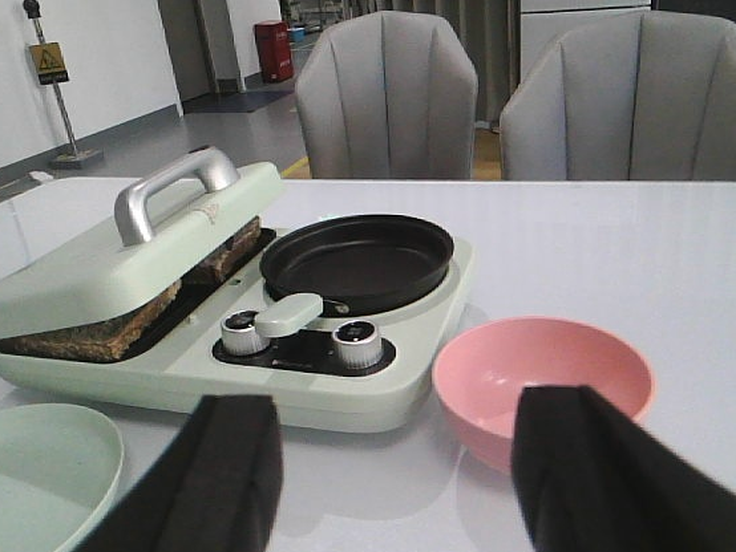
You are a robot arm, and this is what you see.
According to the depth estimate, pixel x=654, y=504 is 7.7 centimeters from the camera.
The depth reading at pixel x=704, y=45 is 117.8 centimeters.
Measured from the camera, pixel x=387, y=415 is 41.9 centimeters away.
